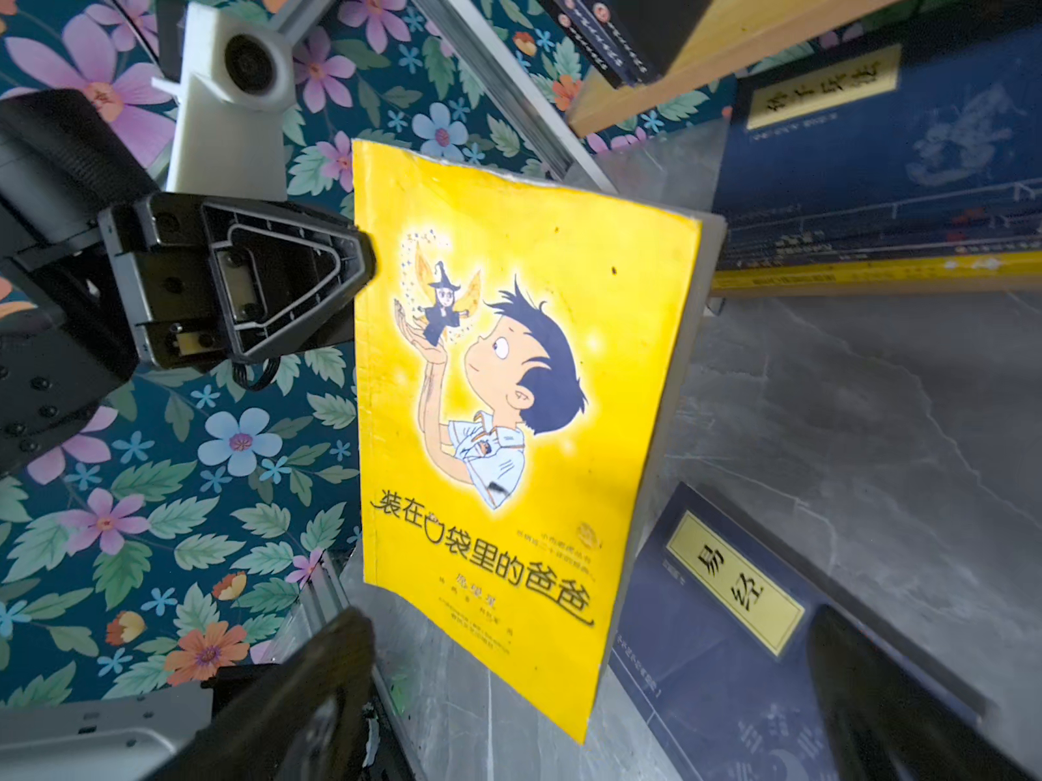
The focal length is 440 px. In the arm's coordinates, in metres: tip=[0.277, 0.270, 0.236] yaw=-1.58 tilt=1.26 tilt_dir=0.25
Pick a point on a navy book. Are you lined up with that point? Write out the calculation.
Navy book: at (729, 608)
Going straight down, the gripper lands at: (844, 712)
Error right in the image ~ -0.046 m
Error up in the image ~ 0.054 m
Image right, in the arm's axes = (cos(yaw), sin(yaw)) = (cos(-1.58), sin(-1.58)) = (-0.009, -1.000)
Image up, in the arm's axes = (-sin(yaw), cos(yaw)) = (1.000, -0.009)
Move = error right * image right + error up * image up = -0.046 * (-0.009, -1.000) + 0.054 * (1.000, -0.009) = (0.054, 0.046) m
Goal = tip + move = (0.277, 0.270) + (0.054, 0.046) = (0.331, 0.316) m
Distance to move = sqrt(0.054**2 + 0.046**2) = 0.071 m
Lined up (within 0.02 m)? 0.071 >= 0.02, so no
